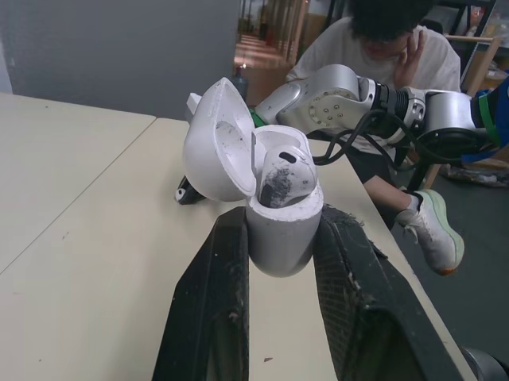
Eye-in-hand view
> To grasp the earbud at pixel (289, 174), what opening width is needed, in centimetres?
Best guess: 1.4 centimetres.
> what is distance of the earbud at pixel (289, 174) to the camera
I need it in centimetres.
About 7.7 centimetres.
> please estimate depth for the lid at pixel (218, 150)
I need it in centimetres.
Roughly 7.3 centimetres.
